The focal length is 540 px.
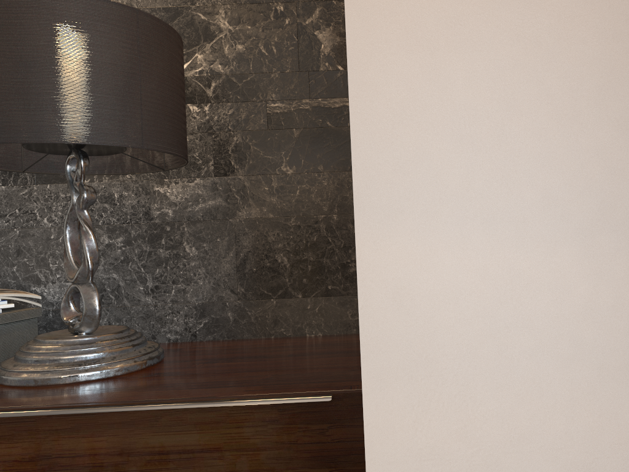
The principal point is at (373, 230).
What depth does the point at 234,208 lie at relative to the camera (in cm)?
185

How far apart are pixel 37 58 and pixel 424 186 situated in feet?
3.20

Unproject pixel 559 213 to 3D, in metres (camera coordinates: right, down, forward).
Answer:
(0.32, -0.03, 0.92)

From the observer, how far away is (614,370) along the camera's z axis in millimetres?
924

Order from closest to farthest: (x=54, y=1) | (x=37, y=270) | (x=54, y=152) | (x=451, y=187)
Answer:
1. (x=451, y=187)
2. (x=54, y=1)
3. (x=54, y=152)
4. (x=37, y=270)

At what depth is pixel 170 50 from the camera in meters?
1.48

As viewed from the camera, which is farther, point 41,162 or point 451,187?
point 41,162

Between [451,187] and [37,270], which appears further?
[37,270]

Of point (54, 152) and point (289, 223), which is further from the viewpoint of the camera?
point (289, 223)

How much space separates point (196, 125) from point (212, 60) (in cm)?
23

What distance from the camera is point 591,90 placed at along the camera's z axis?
0.93 meters

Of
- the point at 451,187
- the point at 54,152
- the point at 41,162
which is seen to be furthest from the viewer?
the point at 41,162

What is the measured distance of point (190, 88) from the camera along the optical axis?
6.08 feet

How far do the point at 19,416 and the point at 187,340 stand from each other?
0.73m

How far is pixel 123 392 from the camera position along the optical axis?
1.22m

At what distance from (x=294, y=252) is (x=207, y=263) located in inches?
11.8

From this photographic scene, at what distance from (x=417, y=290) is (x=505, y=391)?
0.74ft

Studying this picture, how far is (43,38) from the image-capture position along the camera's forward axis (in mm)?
1243

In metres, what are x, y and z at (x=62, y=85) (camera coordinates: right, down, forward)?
(-0.72, -0.34, 1.25)

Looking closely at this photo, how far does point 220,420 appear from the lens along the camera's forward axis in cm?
114

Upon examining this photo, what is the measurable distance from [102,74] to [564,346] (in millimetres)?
1194

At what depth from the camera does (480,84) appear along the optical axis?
0.91 meters

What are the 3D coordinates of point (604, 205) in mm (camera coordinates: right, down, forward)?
(396, -43, 928)
